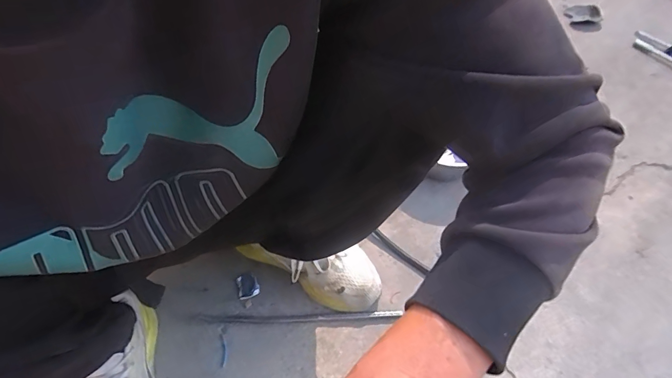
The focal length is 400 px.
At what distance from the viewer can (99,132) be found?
0.198 metres

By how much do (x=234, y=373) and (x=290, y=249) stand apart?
213mm

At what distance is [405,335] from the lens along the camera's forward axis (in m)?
0.225

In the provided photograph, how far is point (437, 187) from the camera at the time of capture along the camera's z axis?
0.726 metres

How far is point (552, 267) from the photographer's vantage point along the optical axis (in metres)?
0.228

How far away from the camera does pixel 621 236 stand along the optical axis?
0.698 meters

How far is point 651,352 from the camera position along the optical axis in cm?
58.8

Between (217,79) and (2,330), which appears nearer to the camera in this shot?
(217,79)

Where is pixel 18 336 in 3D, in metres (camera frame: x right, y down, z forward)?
(-0.252, 0.117, 0.314)

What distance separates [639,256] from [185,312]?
765mm

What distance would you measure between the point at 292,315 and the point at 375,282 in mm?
136

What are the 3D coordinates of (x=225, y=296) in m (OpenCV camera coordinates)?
(-0.174, 0.170, 0.624)

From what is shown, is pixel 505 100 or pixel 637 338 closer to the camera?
pixel 505 100

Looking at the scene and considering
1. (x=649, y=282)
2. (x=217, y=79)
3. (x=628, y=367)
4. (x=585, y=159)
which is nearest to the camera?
(x=217, y=79)

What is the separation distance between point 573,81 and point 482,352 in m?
0.169

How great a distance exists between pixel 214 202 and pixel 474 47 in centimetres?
19.1

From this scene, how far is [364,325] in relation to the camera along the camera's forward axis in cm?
59.7

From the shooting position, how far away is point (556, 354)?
57.9 cm

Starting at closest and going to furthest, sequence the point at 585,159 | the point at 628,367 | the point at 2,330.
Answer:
the point at 585,159, the point at 2,330, the point at 628,367

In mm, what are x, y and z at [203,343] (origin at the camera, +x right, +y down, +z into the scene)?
(-193, 226, 579)

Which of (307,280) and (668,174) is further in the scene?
(668,174)

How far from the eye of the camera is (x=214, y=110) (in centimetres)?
23.0

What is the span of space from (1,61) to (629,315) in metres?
0.796
